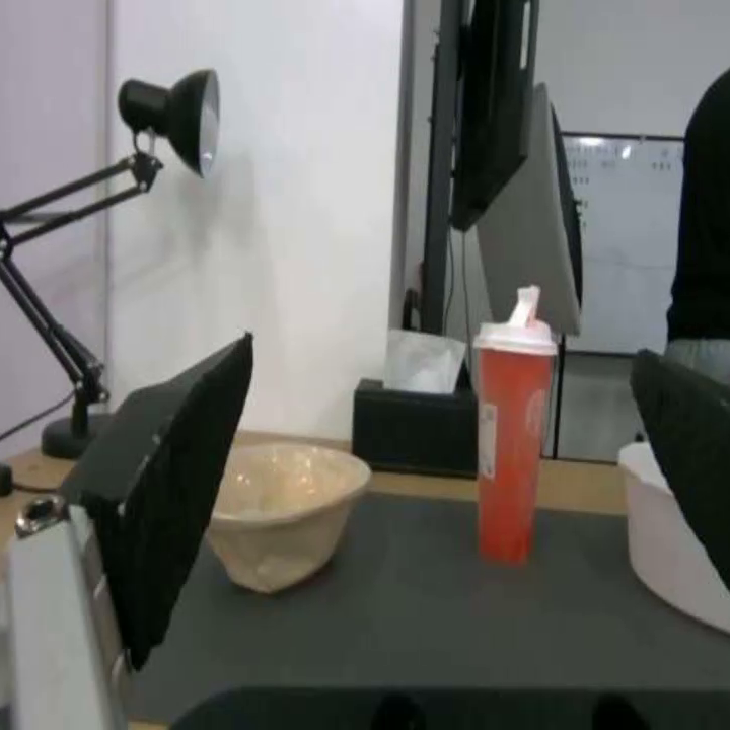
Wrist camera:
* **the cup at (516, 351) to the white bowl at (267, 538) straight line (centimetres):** 26.6
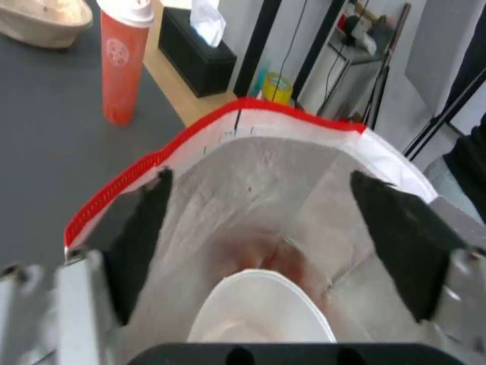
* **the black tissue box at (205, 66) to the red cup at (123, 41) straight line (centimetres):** 25.9
